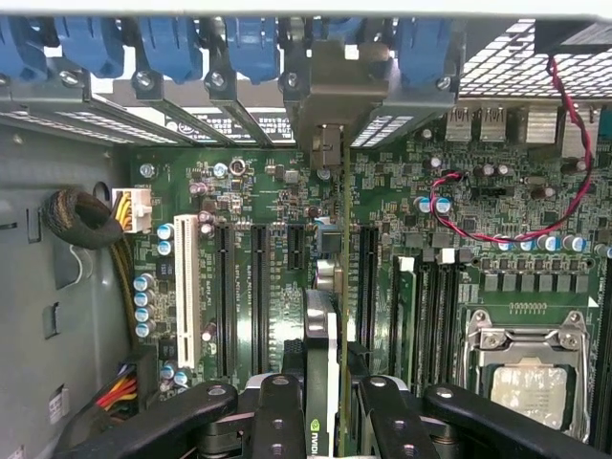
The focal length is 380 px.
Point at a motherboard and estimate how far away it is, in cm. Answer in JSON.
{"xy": [493, 319], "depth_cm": 22.0}
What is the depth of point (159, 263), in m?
0.217
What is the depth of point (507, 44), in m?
0.109
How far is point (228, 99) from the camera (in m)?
0.105
